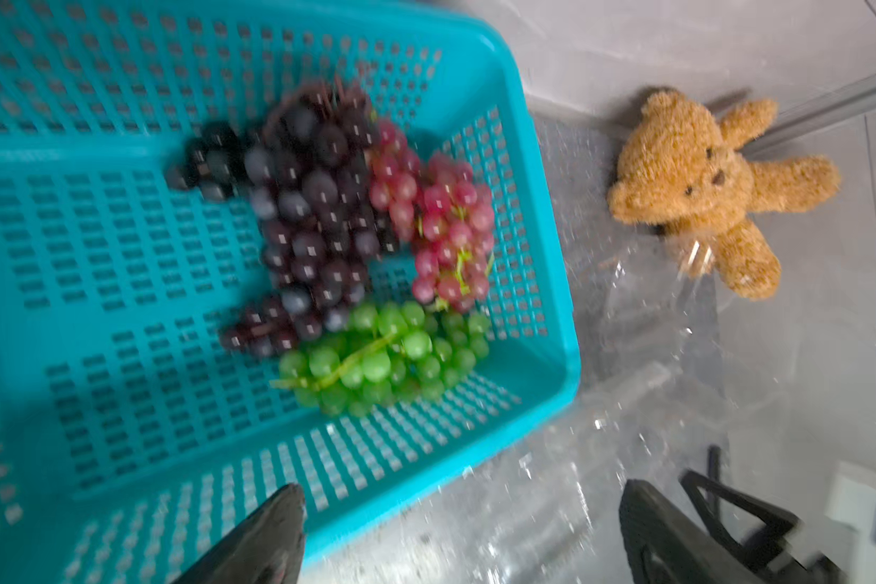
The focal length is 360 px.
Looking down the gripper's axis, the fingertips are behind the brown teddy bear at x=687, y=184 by 36.5cm.
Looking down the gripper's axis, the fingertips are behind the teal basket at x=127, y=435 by 9.4cm.
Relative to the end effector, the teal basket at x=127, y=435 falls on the left.
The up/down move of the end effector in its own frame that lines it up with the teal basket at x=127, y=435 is 7.2cm down.
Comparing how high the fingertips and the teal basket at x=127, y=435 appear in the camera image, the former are lower.
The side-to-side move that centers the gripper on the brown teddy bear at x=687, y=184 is 25.8cm to the right.
